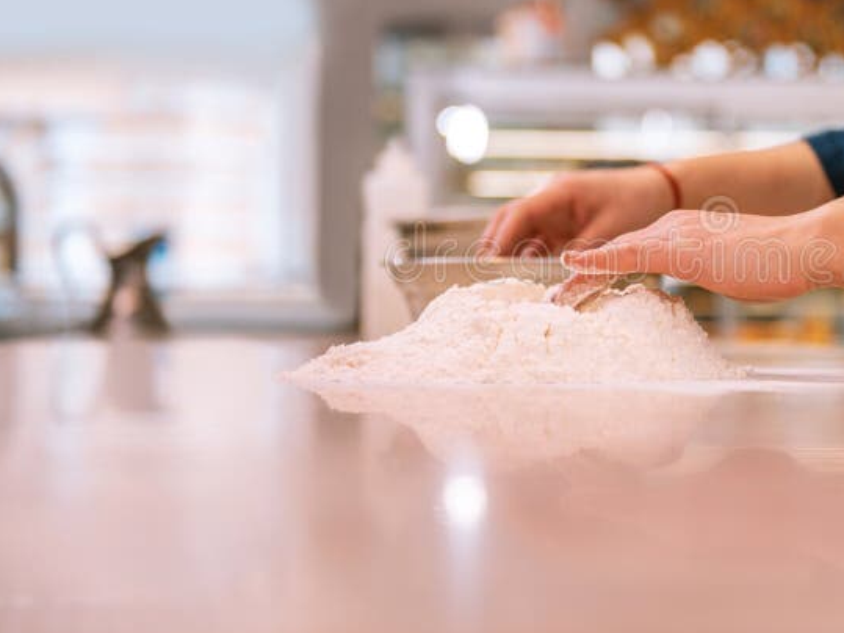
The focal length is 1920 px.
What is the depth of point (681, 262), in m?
1.360
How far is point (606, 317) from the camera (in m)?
1.336
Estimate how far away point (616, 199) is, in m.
1.772
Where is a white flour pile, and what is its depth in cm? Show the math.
Pixel: (533, 342)
Edge pixels: (288, 376), (739, 367)
Span in pixels = sqrt((739 - 288)**2 + (376 - 367)**2) = 451 px
Physical span ~ 31.0 cm
Distance = focal length * physical span / span in pixels = 1920 * 31.0 / 451 = 132.0 cm
